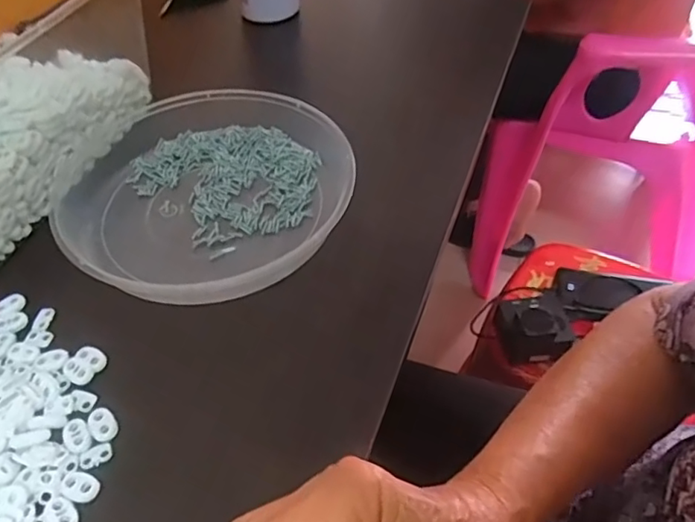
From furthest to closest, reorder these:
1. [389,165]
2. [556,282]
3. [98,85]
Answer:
[389,165] → [556,282] → [98,85]

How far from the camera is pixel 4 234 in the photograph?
43.5 centimetres

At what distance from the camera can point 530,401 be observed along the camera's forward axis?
1.032 feet

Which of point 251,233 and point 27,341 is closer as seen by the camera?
point 27,341

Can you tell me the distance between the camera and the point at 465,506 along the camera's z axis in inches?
9.62

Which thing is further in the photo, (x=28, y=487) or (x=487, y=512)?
(x=28, y=487)

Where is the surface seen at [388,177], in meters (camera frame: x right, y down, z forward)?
(0.072, -0.148, 1.024)

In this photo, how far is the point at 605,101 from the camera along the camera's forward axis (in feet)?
3.272

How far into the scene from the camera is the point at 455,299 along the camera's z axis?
1.354 m

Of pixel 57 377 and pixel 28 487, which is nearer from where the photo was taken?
pixel 28 487

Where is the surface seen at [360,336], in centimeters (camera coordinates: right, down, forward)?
(0.9, 5.8, 43.9)

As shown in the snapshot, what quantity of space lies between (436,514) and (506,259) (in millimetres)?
1253

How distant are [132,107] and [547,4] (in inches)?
30.10

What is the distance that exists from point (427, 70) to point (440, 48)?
0.129 ft

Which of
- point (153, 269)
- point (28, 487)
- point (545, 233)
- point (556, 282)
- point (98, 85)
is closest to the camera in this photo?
point (28, 487)

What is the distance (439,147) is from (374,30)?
0.241 metres

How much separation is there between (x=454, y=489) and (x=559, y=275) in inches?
24.18

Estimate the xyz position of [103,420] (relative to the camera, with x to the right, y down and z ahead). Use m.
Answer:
(-0.149, 0.097, 0.344)

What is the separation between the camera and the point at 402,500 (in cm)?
22.7

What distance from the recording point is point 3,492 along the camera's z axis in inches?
12.14

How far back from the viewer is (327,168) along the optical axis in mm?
493

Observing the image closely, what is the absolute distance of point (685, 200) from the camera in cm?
120.2

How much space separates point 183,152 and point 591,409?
1.301ft
